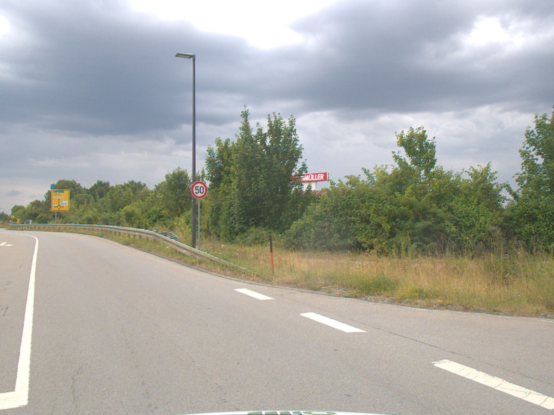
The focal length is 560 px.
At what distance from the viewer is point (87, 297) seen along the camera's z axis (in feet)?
34.1

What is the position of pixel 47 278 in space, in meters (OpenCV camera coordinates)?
(-5.68, 1.68, 13.73)

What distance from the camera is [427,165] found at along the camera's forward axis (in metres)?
20.6

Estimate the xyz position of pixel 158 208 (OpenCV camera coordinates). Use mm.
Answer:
(-10488, 30, 49053)

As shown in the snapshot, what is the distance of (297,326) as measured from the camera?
293 inches

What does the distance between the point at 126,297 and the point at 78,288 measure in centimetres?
205

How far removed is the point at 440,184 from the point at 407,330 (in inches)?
533

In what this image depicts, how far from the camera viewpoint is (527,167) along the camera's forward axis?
61.6ft

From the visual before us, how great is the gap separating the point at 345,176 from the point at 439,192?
352cm

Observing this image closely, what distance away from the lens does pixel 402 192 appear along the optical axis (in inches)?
796

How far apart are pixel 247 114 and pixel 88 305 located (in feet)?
63.4

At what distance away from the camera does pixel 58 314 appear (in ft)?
28.0

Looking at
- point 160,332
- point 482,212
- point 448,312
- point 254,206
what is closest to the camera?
point 160,332

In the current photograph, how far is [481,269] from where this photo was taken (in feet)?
38.3

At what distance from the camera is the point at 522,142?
1934cm

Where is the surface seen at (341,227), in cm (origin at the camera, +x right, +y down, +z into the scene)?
(230, 68, 2020)

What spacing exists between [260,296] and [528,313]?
14.4 ft

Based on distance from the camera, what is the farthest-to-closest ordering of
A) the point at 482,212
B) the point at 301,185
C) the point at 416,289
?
the point at 301,185 > the point at 482,212 > the point at 416,289

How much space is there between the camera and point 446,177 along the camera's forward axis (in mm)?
21140

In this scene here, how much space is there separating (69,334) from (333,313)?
3.74 meters

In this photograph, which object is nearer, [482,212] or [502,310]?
[502,310]

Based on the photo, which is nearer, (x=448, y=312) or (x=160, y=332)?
(x=160, y=332)

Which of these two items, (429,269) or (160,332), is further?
(429,269)
